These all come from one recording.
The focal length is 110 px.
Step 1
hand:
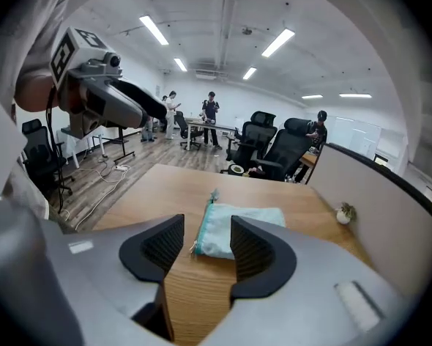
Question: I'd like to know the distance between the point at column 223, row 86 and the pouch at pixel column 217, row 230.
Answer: 6.05 meters.

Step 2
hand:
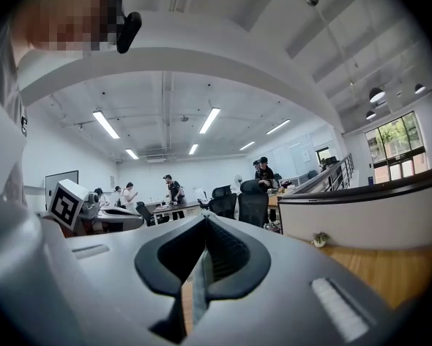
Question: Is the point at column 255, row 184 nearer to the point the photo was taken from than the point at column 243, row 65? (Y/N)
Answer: N.

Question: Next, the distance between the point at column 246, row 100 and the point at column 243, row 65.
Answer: 3.04 meters.

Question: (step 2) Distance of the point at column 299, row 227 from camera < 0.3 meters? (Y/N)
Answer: N.

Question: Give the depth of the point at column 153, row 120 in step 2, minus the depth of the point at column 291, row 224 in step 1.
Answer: 2.69 meters.

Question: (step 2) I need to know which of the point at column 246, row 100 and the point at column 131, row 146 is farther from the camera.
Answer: The point at column 131, row 146.

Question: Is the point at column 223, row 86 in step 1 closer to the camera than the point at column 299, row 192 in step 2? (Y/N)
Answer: N.

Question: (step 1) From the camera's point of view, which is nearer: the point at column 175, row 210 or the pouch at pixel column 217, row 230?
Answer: The pouch at pixel column 217, row 230.

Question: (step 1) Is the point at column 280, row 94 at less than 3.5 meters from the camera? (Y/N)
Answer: N.

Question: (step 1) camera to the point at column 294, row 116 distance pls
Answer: 4.91 meters.

